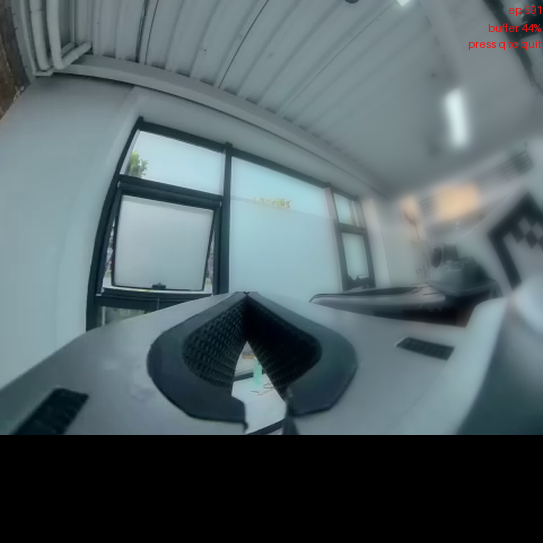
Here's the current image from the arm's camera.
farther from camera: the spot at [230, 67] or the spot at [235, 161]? the spot at [235, 161]
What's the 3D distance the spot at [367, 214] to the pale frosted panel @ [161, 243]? 10.6 feet
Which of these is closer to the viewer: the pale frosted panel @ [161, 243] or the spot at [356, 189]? the pale frosted panel @ [161, 243]
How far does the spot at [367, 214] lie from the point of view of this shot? 9.9 feet
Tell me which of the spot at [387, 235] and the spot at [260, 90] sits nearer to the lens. the spot at [260, 90]
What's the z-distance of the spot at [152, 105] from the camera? 3.6 feet
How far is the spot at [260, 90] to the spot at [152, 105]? 3.4 feet
